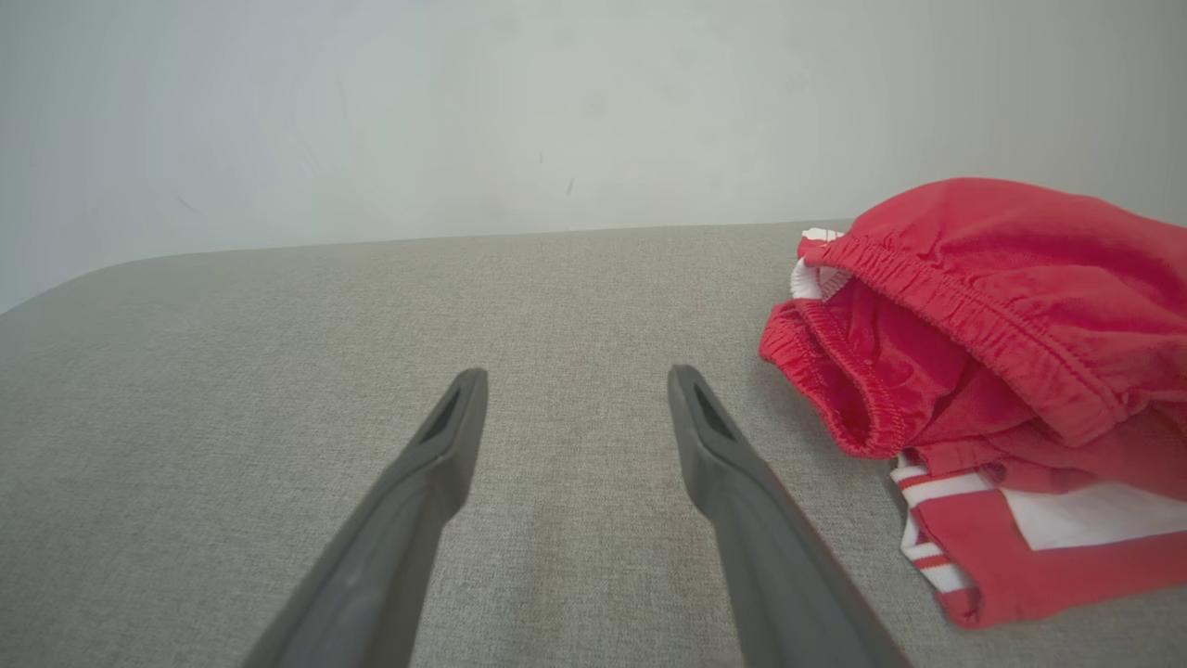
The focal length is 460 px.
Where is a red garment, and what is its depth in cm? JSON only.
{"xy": [990, 353], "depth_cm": 13.4}
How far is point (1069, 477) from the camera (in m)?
0.15
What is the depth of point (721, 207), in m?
0.56
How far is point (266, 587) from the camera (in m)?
0.17
